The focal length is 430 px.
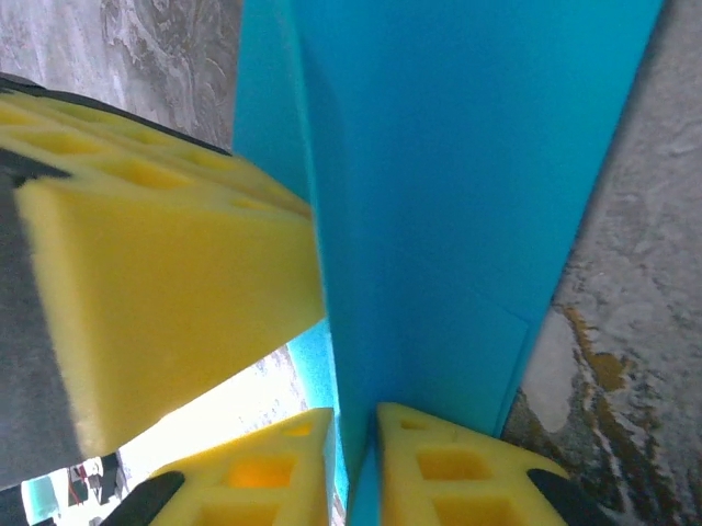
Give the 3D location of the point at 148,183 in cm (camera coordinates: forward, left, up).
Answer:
(6.2, 3.0, 1.2)

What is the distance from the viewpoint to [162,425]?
219 millimetres

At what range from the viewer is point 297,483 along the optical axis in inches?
2.41

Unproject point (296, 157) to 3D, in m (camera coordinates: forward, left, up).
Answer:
(0.101, 0.013, 0.025)

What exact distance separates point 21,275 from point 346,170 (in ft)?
0.17

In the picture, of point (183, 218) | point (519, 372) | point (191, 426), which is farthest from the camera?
point (191, 426)

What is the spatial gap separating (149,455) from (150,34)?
8.61 inches

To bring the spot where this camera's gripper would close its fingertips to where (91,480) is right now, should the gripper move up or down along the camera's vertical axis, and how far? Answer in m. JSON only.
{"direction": "down", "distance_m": 0.134}

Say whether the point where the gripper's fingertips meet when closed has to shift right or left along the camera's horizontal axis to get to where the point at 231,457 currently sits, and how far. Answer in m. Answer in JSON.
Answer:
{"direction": "left", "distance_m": 0.021}

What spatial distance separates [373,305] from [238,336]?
0.03 metres

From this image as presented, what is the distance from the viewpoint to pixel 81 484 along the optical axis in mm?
358

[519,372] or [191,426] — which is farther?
[191,426]

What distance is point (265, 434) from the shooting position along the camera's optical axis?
0.08m

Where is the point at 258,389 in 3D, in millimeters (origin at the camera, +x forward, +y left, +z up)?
(138, 30, -41)

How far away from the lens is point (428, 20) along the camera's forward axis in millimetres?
69

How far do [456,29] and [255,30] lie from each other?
0.202 ft

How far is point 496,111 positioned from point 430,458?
0.186 feet

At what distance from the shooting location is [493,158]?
0.07 m

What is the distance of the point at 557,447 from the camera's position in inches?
2.70

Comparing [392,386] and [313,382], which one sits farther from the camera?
[313,382]

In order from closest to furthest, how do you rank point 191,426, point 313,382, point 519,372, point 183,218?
point 183,218
point 519,372
point 313,382
point 191,426

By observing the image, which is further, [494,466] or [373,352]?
[373,352]

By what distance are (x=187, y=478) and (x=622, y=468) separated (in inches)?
2.52

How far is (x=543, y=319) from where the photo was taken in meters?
0.07

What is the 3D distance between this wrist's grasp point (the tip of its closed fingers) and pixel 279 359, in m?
0.04

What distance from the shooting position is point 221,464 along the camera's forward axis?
0.220ft

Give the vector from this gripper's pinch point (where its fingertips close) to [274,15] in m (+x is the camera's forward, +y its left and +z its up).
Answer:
(0.007, 0.019, 0.094)
